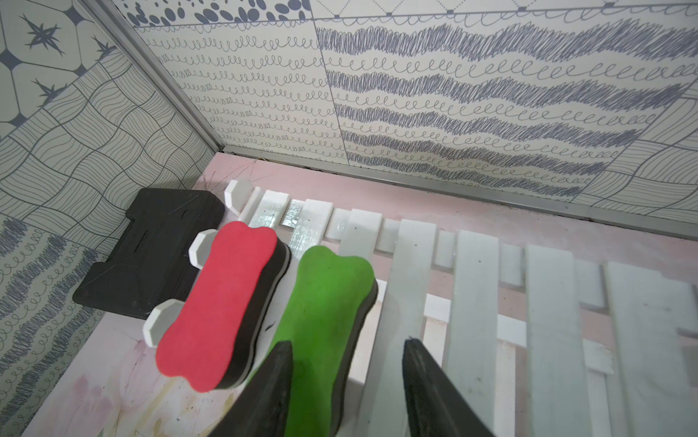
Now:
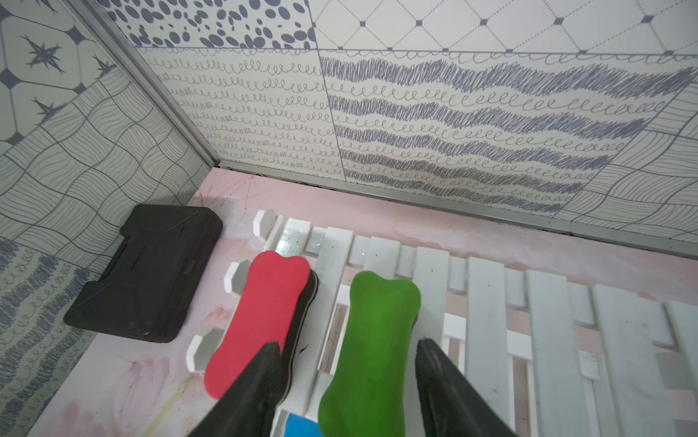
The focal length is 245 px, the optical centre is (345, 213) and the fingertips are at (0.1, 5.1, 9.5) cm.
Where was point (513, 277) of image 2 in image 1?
[510, 252]
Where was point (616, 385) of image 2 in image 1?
[626, 379]
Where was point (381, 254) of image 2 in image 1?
[361, 227]
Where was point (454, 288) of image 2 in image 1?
[439, 264]
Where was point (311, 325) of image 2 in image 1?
[279, 302]
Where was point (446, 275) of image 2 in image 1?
[431, 249]
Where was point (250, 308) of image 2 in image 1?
[211, 281]
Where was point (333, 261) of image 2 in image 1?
[309, 235]
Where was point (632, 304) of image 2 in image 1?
[652, 285]
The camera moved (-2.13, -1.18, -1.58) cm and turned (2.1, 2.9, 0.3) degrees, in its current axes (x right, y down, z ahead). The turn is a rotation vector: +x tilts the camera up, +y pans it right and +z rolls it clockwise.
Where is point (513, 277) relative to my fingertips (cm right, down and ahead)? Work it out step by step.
Match in image 1: (510, 252)
Lens distortion: small
Without the rotation = (510, 252) rotated by (-2.1, -2.9, -0.3) degrees = (494, 259)
Shift in x = 494 − 513 = -19 px
Pixels from centre = 494 − 345 = 149 px
Depth = (focal length × move right − pixels from centre × move ahead) ÷ shift = (245 × (-2.13) − 149 × (-1.58)) ÷ (-19) = (-521.85 − (-235.42)) ÷ (-19) = -286.43 ÷ (-19) = 15.1 cm
Right of the camera ≈ 10.4 cm
Down from the camera ≈ 3.7 cm
From the fingertips = (right, down, depth) − fingertips = (10.4, 3.7, 15.1) − (0.1, 5.1, 9.5) = (10.3, -1.4, 5.6) cm
Would the fingertips close on that exact spot? no
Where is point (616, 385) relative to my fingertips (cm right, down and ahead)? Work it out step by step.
Match in image 1: (626, 379)
Lens distortion: small
Without the rotation = (626, 379) rotated by (-2.1, -2.9, -0.3) degrees = (606, 381)
Shift in x = 606 − 616 = -10 px
Pixels from centre = 606 − 345 = 261 px
Depth = (focal length × move right − pixels from centre × move ahead) ÷ shift = (245 × (-2.13) − 261 × (-1.58)) ÷ (-10) = (-521.85 − (-412.38)) ÷ (-10) = -109.47 ÷ (-10) = 10.9 cm
Right of the camera ≈ 12.1 cm
Down from the camera ≈ 7.1 cm
From the fingertips = (right, down, depth) − fingertips = (12.1, 7.1, 10.9) − (0.1, 5.1, 9.5) = (12.0, 2.0, 1.4) cm
Would the fingertips close on that exact spot? no
